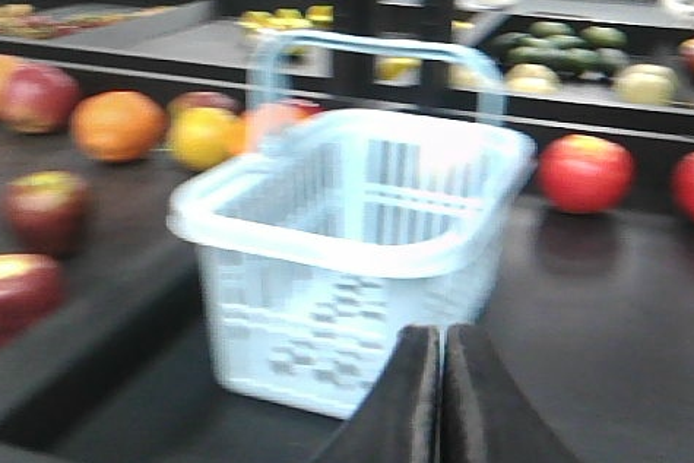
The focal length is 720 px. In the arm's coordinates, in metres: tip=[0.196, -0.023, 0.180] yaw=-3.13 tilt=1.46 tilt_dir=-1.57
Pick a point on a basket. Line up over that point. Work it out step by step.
Basket: pixel (306, 282)
Going straight down, the gripper lands: below the picture
Error right in the picture ≈ -0.070 m
Error up in the picture ≈ 0.292 m
Picture right, in the arm's axes = (cos(yaw), sin(yaw)) = (cos(-3.13), sin(-3.13)) = (-1.000, -0.012)
Picture up, in the arm's axes = (-sin(yaw), cos(yaw)) = (0.012, -1.000)
Move = error right * picture right + error up * picture up = -0.070 * (-1.000, -0.012) + 0.292 * (0.012, -1.000) = (0.074, -0.291) m
Target = tip + move = (0.196, -0.023) + (0.074, -0.291) = (0.270, -0.314) m
Length of the move = sqrt(0.074^2 + (-0.291)^2) = 0.300 m
Lined up before the move (within 0.02 m)? 0.300 >= 0.02, so no
